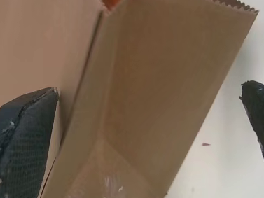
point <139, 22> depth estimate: 9 centimeters
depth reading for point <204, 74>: 12 centimeters
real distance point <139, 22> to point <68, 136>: 5 centimeters
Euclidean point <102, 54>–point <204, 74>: 5 centimeters
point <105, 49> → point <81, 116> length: 3 centimeters
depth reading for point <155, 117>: 13 centimeters
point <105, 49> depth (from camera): 9 centimeters
